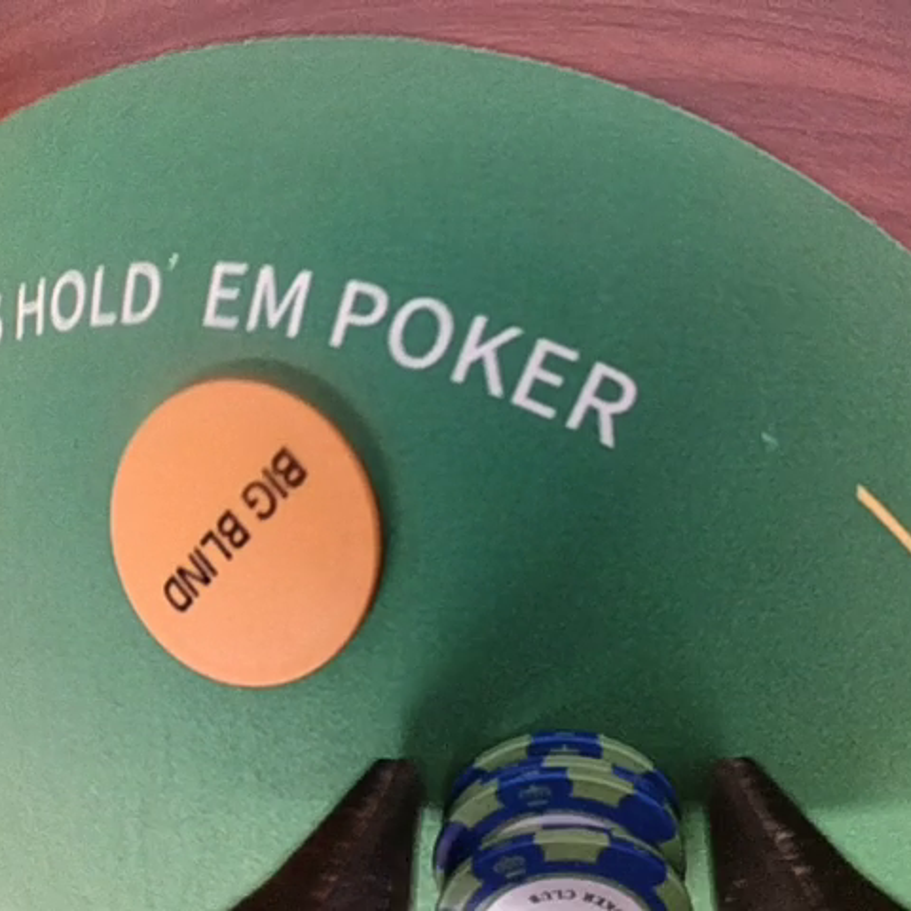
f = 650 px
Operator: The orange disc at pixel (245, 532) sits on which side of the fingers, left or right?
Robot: I'd say left.
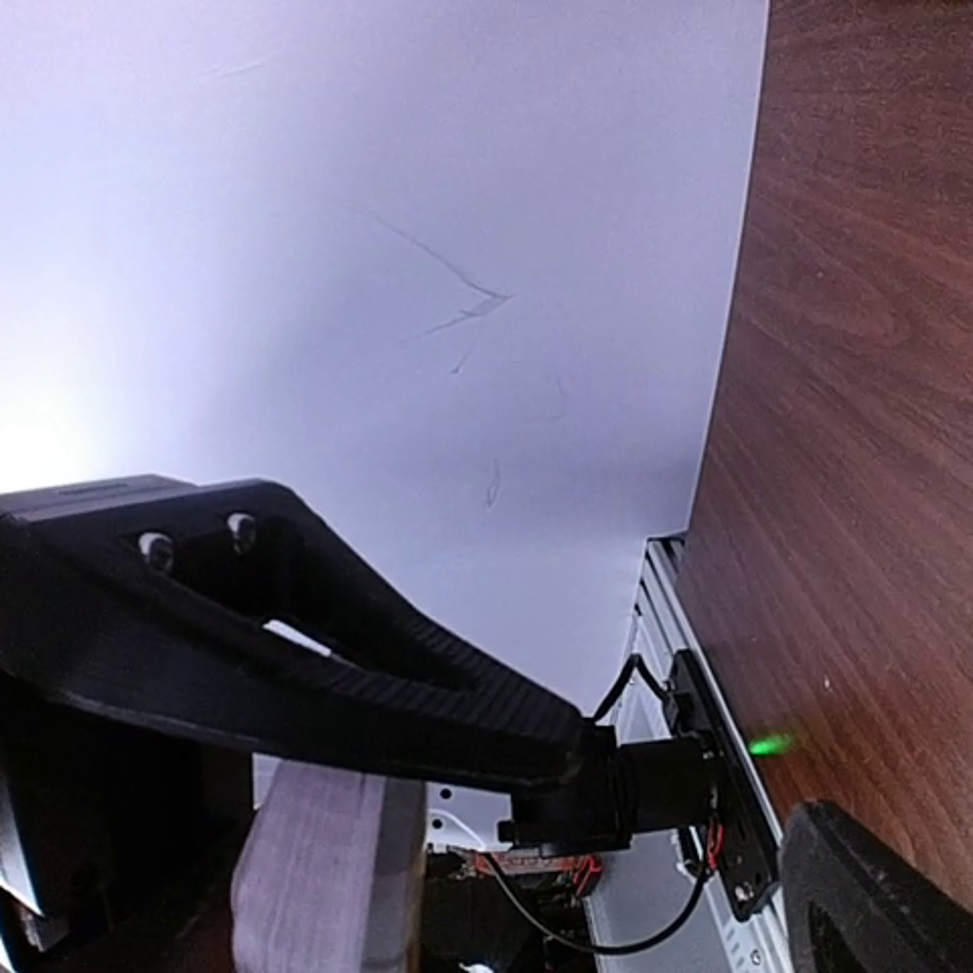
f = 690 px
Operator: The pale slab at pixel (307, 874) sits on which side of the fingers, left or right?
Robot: I'd say left.
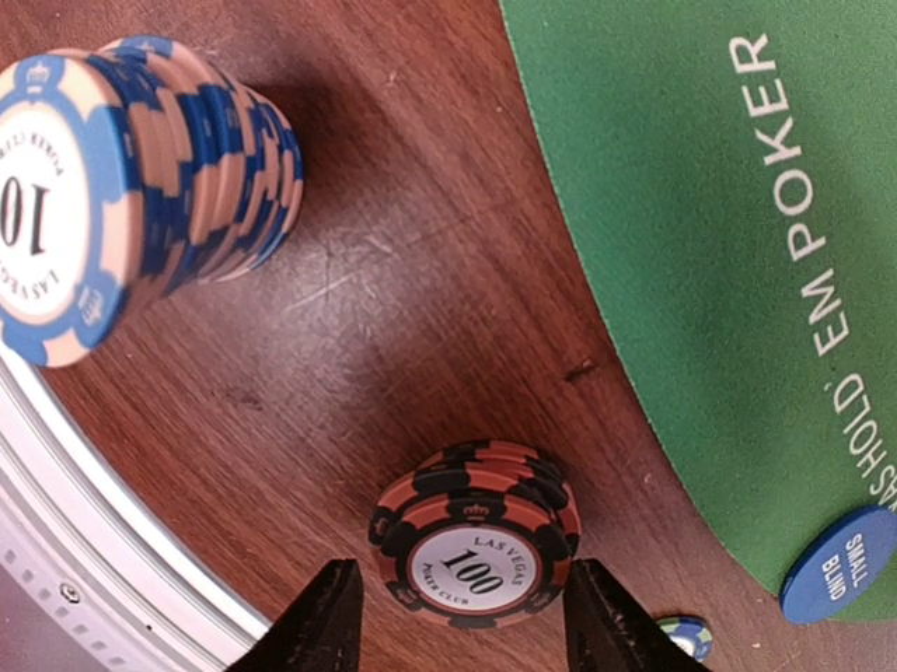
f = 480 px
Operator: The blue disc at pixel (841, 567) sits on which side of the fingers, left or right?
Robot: I'd say right.
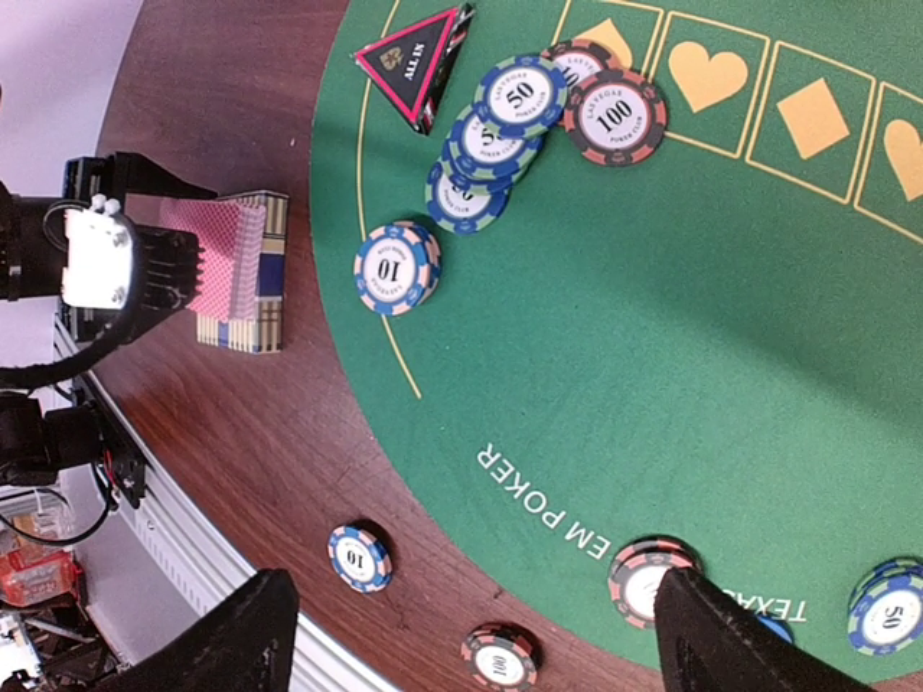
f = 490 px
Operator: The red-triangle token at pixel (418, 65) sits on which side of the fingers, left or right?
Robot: I'd say left.
